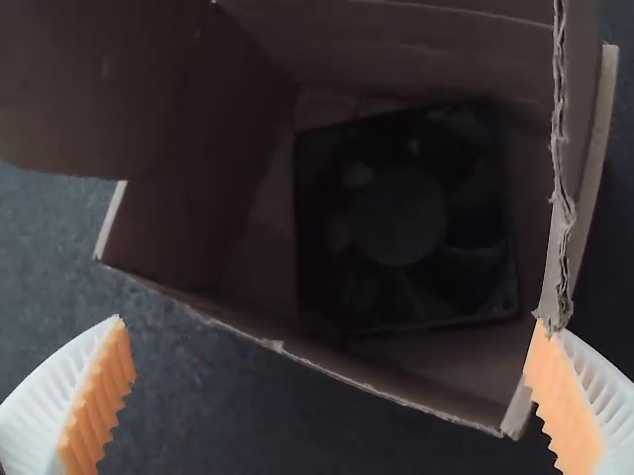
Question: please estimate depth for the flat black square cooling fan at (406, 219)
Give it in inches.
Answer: The flat black square cooling fan at (406, 219) sits about 9.8 in away.

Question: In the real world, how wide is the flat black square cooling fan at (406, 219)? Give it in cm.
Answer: Just about 10.1 cm.

